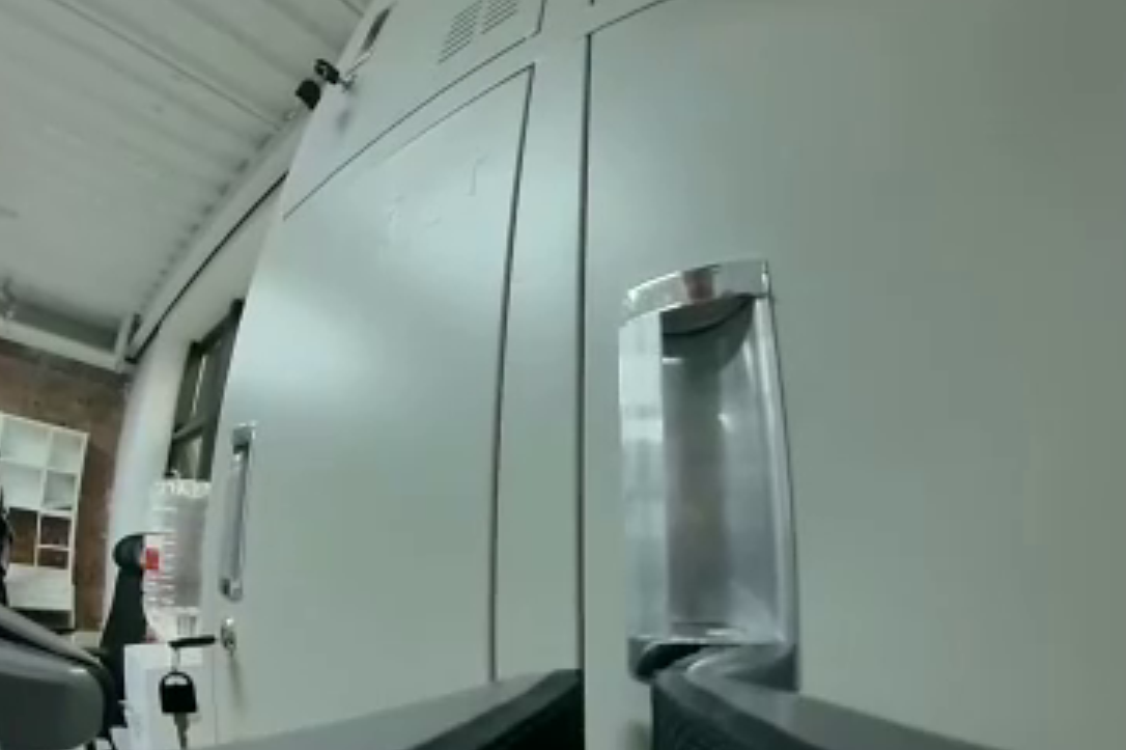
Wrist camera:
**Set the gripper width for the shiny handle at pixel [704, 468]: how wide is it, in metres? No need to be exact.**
0.04 m

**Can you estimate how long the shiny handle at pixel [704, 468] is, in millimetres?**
96 mm

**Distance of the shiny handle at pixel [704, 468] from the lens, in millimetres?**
110 mm

